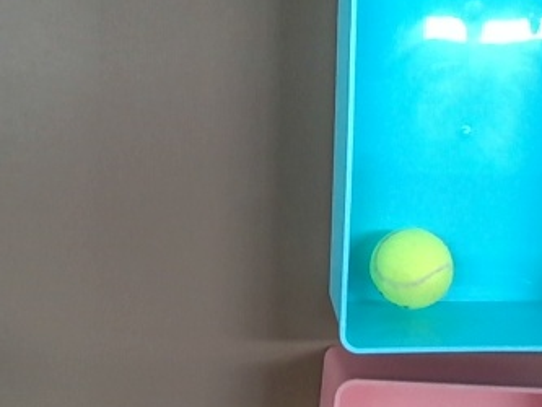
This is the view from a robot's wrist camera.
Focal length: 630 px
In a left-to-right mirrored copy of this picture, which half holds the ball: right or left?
Left
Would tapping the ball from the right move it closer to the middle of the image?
Yes
